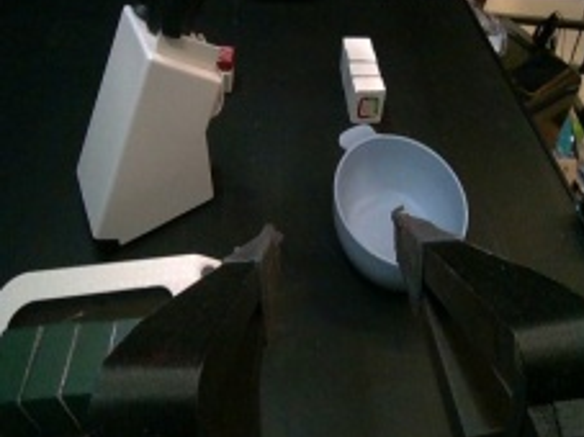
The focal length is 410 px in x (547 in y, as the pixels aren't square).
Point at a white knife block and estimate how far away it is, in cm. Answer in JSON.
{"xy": [145, 163], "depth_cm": 33.3}
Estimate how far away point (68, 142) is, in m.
0.42
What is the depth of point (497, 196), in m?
0.44
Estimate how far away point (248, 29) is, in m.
0.57
